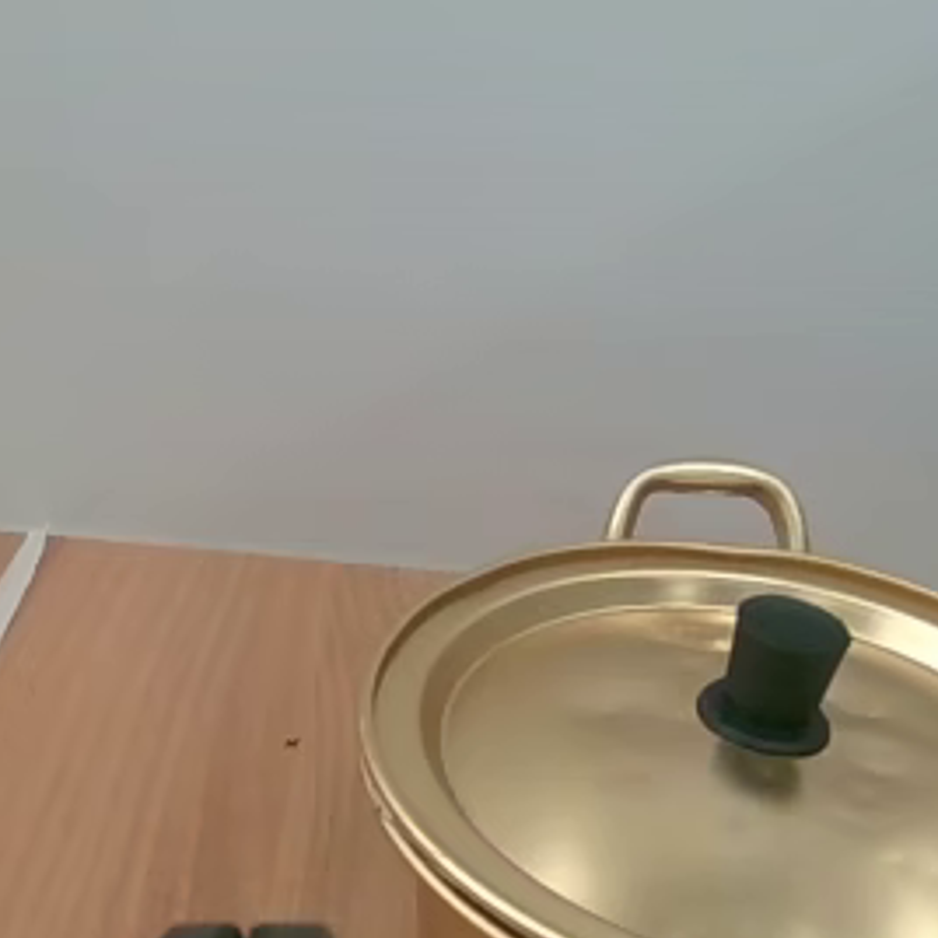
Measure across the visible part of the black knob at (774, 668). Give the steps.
True size ≈ 3.3 cm
Edges: (755, 754), (791, 597)
Size in the image = √((791 - 755)² + (754 - 597)²) = 161 px
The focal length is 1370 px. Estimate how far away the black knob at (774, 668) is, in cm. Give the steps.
Distance = focal length × true size / size in the image = 1370 × 3.3 / 161 = 28.1 cm
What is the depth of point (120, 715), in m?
0.404
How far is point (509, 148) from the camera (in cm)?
42.2
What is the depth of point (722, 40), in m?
0.402
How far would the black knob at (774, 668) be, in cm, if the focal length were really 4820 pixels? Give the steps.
Distance = focal length × true size / size in the image = 4820 × 3.3 / 161 = 98.8 cm
